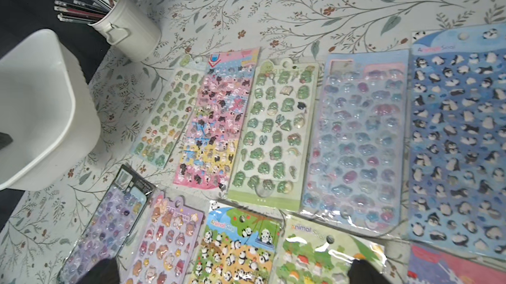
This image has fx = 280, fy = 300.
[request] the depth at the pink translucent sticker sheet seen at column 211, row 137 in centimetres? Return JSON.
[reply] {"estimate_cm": 41.3}
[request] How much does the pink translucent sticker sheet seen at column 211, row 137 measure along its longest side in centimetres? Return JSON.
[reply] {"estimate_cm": 21.8}
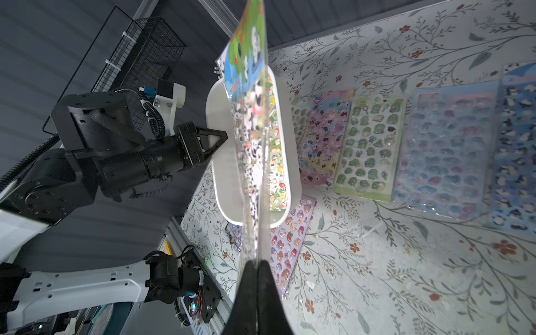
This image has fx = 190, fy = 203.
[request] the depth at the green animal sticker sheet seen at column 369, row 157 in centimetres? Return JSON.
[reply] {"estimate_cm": 35.0}
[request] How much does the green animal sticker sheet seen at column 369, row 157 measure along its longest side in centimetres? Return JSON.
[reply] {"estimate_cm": 19.6}
